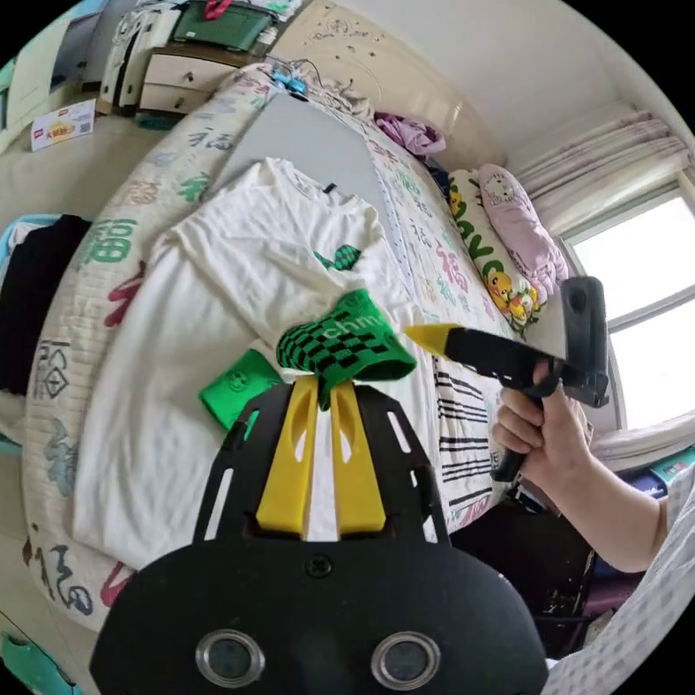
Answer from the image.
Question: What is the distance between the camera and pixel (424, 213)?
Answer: It's about 85.7cm away.

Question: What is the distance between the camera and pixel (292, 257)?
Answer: It's about 34.3cm away.

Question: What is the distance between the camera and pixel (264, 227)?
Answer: It's about 33.4cm away.

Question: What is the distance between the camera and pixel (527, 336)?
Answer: It's about 134.1cm away.

